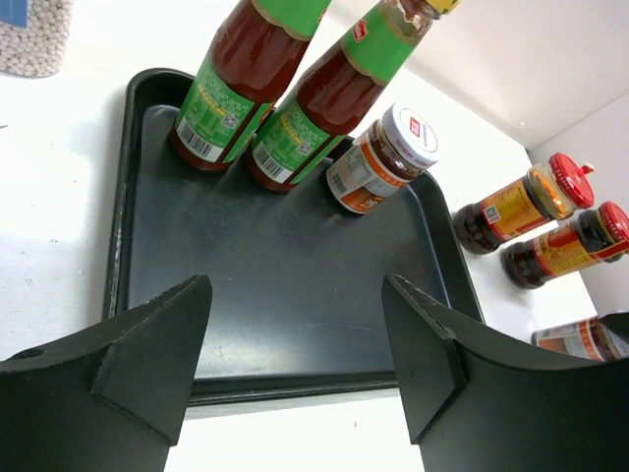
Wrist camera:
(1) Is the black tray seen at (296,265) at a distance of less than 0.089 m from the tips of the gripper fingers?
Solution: No
